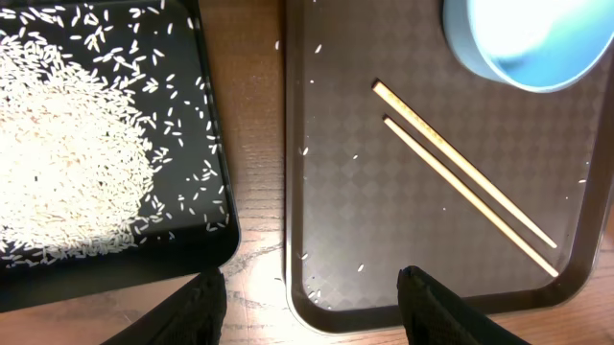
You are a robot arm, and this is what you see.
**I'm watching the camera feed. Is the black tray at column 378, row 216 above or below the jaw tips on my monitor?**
above

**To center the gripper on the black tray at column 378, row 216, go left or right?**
right

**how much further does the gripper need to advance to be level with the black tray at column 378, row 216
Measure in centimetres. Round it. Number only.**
15

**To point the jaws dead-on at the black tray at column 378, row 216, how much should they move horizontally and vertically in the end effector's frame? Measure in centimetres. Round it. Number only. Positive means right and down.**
[6, 8]

